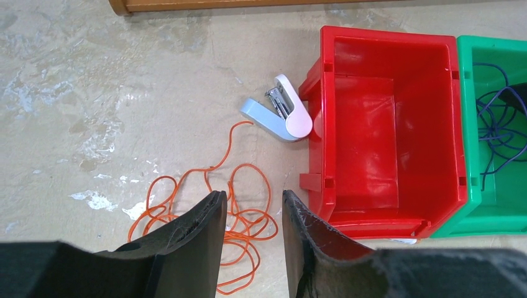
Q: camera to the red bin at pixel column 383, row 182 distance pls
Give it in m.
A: Approx. 0.286 m
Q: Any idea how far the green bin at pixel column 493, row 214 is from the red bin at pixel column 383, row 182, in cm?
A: Approx. 10.4 cm
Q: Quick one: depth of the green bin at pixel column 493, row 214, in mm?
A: Approx. 259 mm
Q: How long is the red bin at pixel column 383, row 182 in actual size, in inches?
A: Approx. 7.2 in
